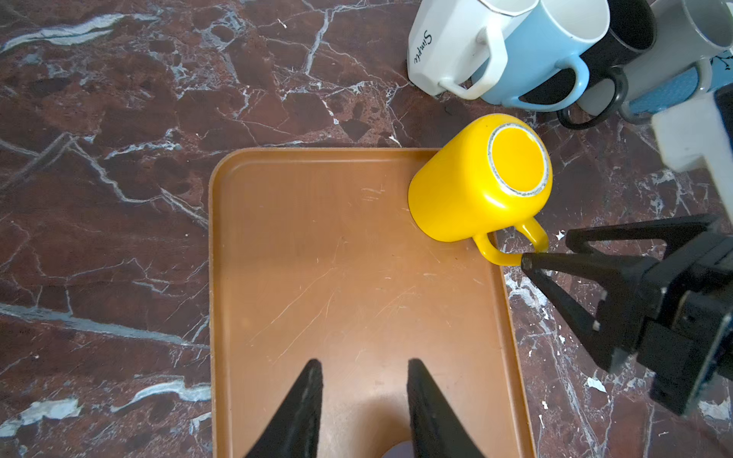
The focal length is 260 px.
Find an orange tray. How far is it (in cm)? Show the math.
Position in the image: (318, 237)
Edges: (209, 303), (508, 303)
Apparent size = 508 - 209 = 299 px
Physical size ≈ 27.9 cm
Depth = focal length × physical size / apparent size = 260 × 27.9 / 299 = 24.3 cm
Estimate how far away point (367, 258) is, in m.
0.244
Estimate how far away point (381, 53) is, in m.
0.292
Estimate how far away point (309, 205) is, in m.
0.239
